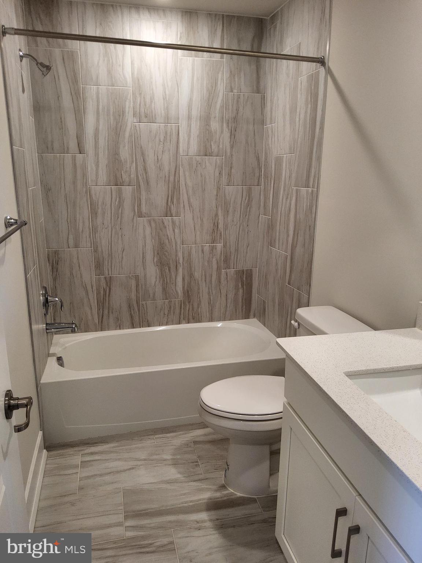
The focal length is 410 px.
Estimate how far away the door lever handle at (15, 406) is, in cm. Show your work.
Edges: (7, 390), (22, 431)
Real span ≈ 9.9 cm
Span in pixels = √((22 − 7)² + (431 − 390)²) = 44 px
Depth = focal length × real span / span in pixels = 410 × 9.9 / 44 = 92.2 cm
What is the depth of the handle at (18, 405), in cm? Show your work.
Edges: (7, 389), (18, 433)
Real span ≈ 9.8 cm
Span in pixels = √((18 − 7)² + (433 − 389)²) = 45 px
Depth = focal length × real span / span in pixels = 410 × 9.8 / 45 = 89.3 cm
